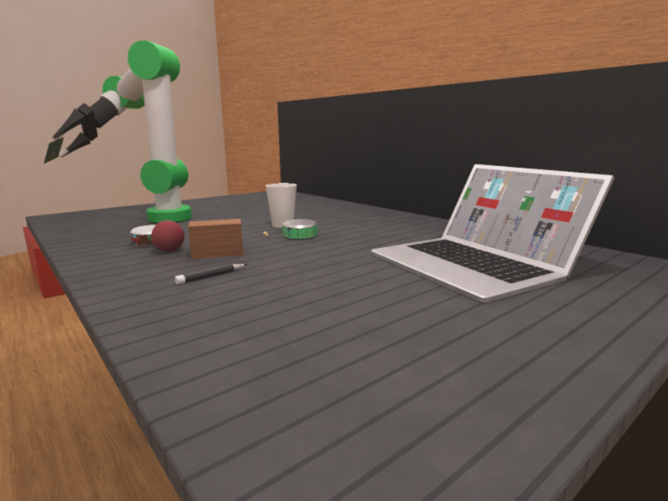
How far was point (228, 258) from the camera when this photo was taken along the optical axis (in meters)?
0.851

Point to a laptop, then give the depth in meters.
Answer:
(508,232), 0.824 meters

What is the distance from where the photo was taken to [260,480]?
0.308 metres

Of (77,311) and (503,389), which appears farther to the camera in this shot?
(77,311)

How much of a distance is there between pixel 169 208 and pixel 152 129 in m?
0.219

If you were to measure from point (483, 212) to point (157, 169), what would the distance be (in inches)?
33.65

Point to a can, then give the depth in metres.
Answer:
(300, 230), 0.980 metres

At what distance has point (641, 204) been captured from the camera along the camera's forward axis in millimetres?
842

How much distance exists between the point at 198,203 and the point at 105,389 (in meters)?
0.791

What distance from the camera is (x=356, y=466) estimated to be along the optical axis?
32.1 cm

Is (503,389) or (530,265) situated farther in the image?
(530,265)

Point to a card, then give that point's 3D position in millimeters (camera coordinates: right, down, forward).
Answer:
(53, 149), at (-812, -292, 1211)

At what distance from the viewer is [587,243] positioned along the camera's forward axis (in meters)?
0.933

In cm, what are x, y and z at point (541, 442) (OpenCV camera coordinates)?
(17.1, 15.8, 34.4)

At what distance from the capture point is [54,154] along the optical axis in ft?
4.049

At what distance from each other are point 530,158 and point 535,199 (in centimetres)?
24.5

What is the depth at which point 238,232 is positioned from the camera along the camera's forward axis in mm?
857

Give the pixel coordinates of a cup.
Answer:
(281,202)

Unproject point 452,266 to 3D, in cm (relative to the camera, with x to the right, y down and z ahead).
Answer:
(21.3, 2.9, 75.2)

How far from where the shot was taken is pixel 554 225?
75.2 cm

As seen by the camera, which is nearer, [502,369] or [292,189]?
[502,369]
